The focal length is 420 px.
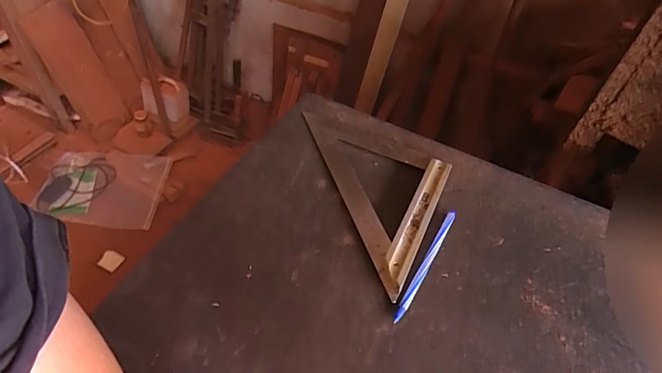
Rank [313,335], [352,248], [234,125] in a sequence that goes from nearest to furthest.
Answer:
[313,335], [352,248], [234,125]

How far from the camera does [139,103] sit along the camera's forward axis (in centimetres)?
146.2

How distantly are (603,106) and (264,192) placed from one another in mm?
529

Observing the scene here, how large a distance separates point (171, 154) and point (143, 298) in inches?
48.85

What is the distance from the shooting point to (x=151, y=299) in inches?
13.92

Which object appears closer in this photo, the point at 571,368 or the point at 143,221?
the point at 571,368

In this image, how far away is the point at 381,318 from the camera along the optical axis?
0.36 metres

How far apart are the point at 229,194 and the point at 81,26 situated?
127.8 centimetres

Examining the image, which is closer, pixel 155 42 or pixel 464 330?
pixel 464 330

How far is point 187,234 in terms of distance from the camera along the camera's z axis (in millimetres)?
390

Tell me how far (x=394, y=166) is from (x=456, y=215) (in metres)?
0.09

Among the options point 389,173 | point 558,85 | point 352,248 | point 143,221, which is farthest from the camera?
point 143,221

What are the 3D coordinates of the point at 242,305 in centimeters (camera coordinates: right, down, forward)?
(-7.4, 10.0, 35.7)

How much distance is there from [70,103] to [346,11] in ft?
3.17

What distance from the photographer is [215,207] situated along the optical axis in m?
0.41

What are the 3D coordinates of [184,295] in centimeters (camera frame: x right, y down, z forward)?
(-12.4, 9.2, 35.9)

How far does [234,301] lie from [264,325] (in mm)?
34

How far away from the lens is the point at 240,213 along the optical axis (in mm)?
413

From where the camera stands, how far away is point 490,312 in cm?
37.6

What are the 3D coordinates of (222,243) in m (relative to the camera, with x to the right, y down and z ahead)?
(-0.100, 0.052, 0.389)

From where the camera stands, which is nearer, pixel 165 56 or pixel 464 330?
pixel 464 330

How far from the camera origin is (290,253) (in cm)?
39.3

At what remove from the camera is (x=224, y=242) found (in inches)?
15.35
